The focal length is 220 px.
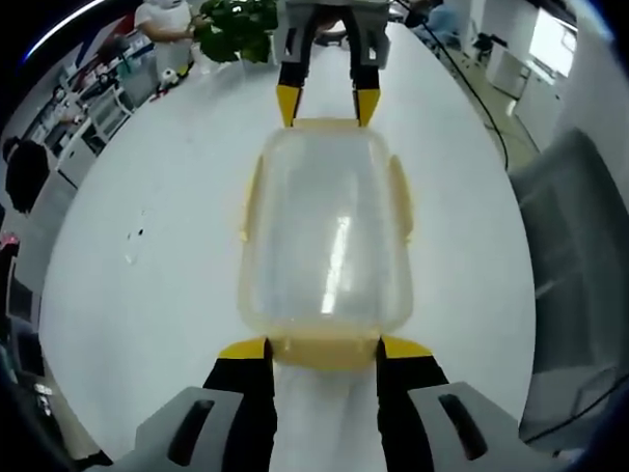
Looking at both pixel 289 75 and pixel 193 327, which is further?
pixel 193 327

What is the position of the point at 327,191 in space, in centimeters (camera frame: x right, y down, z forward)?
(1.2, -4.2, 20.6)

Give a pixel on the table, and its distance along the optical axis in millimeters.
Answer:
(153, 254), 251 millimeters

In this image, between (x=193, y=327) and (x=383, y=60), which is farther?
(x=193, y=327)

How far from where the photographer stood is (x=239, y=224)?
0.256m

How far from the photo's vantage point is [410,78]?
406 millimetres

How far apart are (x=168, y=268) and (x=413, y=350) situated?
0.283 metres

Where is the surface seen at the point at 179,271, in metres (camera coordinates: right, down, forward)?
(-0.170, 0.044, 0.236)

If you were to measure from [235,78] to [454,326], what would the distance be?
2.423 ft

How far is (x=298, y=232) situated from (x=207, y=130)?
13.24 inches

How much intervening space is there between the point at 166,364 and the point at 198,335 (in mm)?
68

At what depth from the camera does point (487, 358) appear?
156 mm

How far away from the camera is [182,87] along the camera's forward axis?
56.0cm

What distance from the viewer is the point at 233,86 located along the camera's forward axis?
45.7cm

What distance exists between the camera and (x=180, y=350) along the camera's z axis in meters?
0.193

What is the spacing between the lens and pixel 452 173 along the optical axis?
0.861ft

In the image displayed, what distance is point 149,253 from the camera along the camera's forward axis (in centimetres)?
25.3

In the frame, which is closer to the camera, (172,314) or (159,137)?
(172,314)
